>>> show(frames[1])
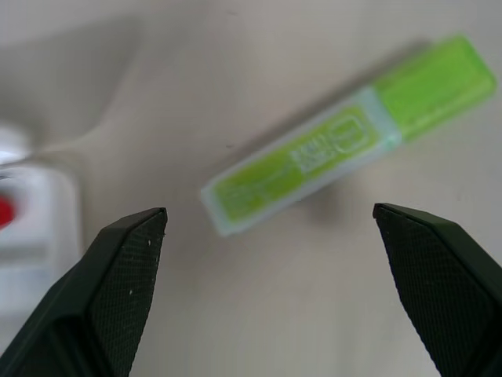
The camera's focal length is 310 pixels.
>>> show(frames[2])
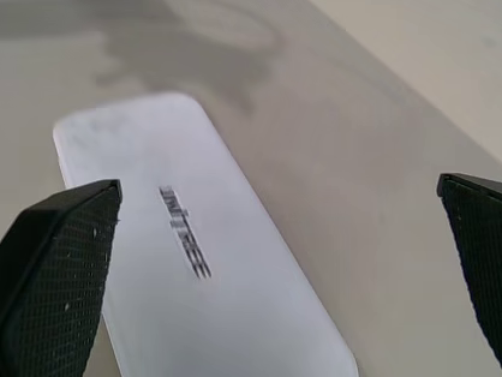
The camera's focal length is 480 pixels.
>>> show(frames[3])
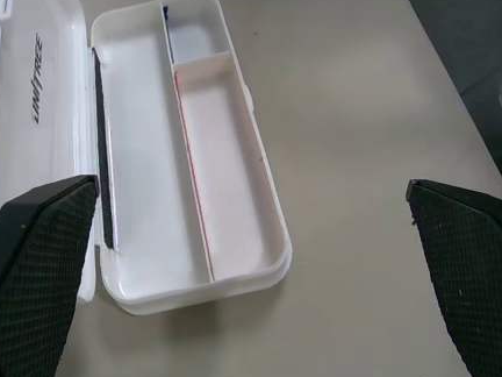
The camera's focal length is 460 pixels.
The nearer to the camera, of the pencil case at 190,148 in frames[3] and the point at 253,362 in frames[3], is the point at 253,362 in frames[3].
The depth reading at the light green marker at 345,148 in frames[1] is 10.3 cm.
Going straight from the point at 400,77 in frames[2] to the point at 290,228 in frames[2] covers 17.2 cm.
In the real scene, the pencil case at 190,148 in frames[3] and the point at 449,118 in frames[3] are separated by 11.8 cm, point to point.
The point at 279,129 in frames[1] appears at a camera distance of 12.1 cm.
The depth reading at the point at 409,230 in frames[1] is 8.0 cm.
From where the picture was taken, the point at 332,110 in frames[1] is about 10.6 cm away.
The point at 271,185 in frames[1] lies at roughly 10.7 cm from the camera.
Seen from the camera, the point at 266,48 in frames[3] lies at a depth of 23.8 cm.
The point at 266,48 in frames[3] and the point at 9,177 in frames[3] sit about 15.8 cm from each other.
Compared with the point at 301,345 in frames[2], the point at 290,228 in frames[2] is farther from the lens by 4.9 cm.
